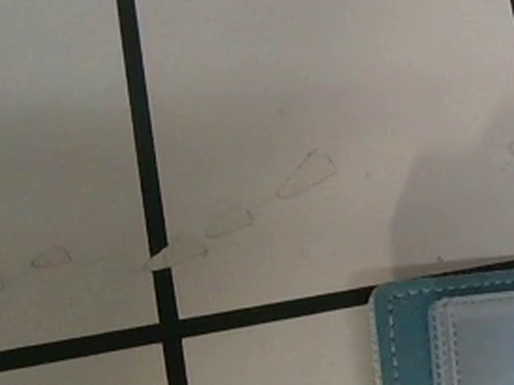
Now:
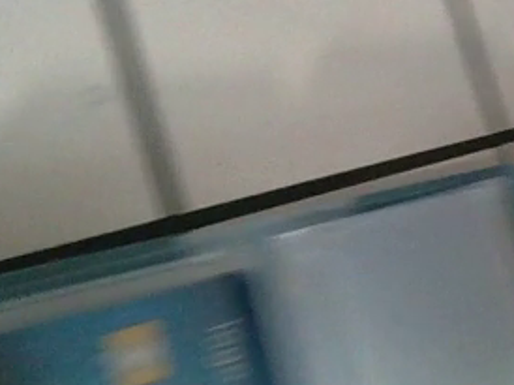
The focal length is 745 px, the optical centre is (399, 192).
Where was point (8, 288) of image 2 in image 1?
[474, 288]
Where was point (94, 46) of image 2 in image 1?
out of view
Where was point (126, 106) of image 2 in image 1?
out of view
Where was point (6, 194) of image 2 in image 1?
[466, 216]
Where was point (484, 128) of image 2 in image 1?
out of view
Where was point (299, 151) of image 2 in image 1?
out of view
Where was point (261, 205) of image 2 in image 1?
out of view
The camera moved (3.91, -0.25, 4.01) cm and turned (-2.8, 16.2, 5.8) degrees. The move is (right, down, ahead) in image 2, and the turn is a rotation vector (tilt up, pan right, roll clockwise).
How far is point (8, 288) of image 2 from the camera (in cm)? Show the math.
In image 1: (474, 288)
Lens distortion: small
Without the rotation = (474, 288) rotated by (2.8, -16.2, -5.8) degrees = (270, 254)
Shift in x = 270 − 8 = 262 px
Pixels from centre = 270 − 399 = -129 px
Depth = (focal length × move right − pixels from centre × move ahead) / shift = (745 × 3.91 − (-129) × 4.01) / 262 = (2912.95 − (-517.29)) / 262 = 3430.24 / 262 = 13.1 cm
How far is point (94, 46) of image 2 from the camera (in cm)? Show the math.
In image 1: out of view, so can't triangulate
Depth ≈ 15.4 cm
